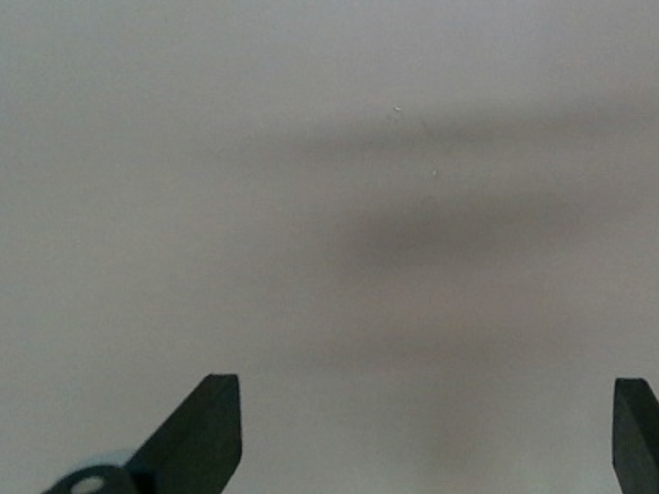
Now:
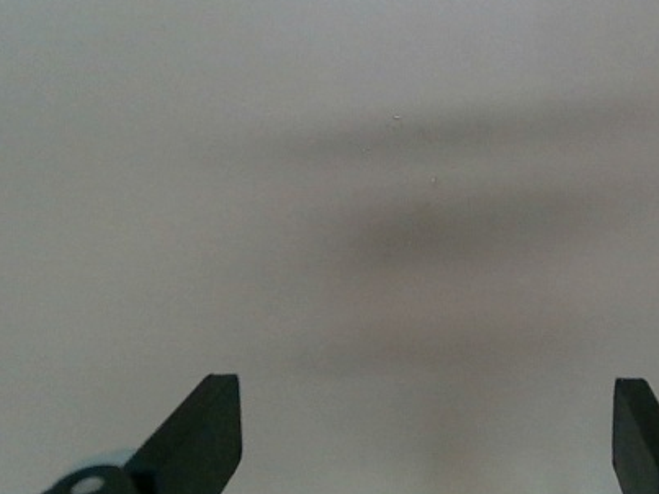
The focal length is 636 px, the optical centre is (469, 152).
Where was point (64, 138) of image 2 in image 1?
[66, 129]
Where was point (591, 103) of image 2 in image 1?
[592, 96]
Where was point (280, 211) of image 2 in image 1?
[281, 204]
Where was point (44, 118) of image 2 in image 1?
[47, 110]
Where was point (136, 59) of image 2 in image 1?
[138, 51]
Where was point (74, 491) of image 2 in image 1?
on the gripper
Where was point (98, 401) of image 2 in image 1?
[99, 393]
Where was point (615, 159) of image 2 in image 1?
[616, 152]
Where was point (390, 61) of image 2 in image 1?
[391, 53]
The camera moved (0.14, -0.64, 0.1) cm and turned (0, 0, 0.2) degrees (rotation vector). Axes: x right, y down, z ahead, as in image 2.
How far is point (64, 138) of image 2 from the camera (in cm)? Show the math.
Match in image 1: (66, 129)
Lens distortion: small
Without the rotation = (66, 129) rotated by (0, 0, -0.2) degrees = (66, 130)
Parallax in y = 130 - 138 = -8 px, too small to triangulate
Depth by eye ≈ 55.6 cm
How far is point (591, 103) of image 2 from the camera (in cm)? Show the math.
Match in image 1: (592, 96)
Lens distortion: small
Without the rotation = (592, 96) rotated by (0, 0, -0.2) degrees = (592, 96)
Parallax in y = 96 - 103 = -7 px, too small to triangulate
Depth by eye ≈ 55.8 cm
